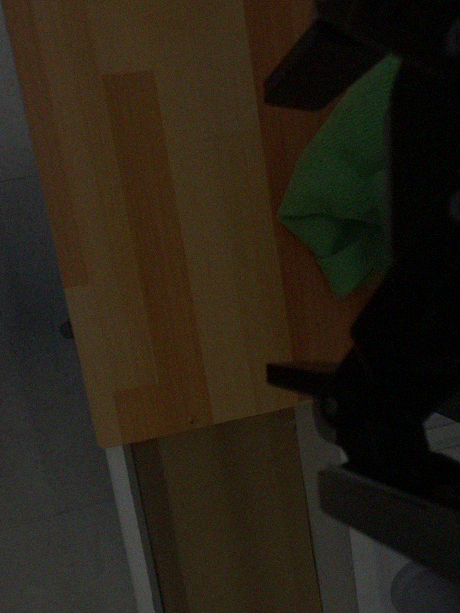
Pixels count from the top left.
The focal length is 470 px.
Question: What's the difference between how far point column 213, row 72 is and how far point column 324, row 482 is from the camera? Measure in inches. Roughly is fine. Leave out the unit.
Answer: 7

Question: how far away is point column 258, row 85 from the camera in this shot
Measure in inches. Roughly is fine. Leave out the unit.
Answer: 11

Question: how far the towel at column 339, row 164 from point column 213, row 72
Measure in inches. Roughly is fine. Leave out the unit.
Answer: 4

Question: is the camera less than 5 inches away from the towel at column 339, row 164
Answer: No.

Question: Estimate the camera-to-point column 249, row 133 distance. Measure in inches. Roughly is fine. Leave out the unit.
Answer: 11

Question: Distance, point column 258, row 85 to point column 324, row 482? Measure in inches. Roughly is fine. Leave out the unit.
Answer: 10

